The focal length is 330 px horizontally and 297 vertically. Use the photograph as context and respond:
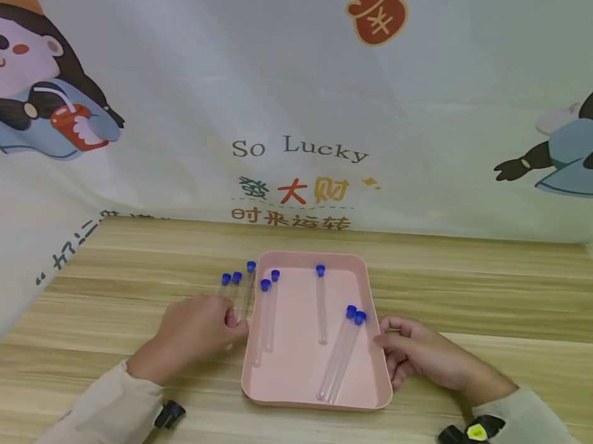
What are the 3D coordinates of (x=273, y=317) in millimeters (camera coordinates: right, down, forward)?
(-37, 171, 524)

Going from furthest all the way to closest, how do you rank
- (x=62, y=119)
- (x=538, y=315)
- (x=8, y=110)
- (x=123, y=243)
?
1. (x=123, y=243)
2. (x=538, y=315)
3. (x=62, y=119)
4. (x=8, y=110)

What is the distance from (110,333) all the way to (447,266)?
578 mm

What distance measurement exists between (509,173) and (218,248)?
50.1 centimetres

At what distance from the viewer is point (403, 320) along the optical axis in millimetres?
472

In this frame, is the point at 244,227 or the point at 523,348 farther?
the point at 244,227

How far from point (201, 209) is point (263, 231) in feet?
0.461

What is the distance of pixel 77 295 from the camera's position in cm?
53.5

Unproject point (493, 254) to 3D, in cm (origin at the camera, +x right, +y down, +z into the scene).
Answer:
(36.4, 6.7, 62.5)

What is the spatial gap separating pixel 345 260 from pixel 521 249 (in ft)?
1.078

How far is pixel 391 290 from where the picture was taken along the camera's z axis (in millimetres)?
575

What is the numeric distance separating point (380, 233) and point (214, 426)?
0.462m

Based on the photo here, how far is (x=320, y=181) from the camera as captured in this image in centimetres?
57.9

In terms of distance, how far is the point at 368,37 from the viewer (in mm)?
342

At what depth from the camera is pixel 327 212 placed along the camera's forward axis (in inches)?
25.22

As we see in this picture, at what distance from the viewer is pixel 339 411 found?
0.414m

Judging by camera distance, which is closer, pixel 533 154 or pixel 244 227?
pixel 533 154

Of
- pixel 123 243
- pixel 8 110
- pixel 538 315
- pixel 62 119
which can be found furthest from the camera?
pixel 123 243

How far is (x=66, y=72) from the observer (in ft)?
1.384

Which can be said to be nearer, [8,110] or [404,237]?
[8,110]

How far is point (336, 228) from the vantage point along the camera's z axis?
0.692 m

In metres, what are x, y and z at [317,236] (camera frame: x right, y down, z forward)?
(0.042, 0.033, 0.666)

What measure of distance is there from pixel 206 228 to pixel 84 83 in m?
0.352
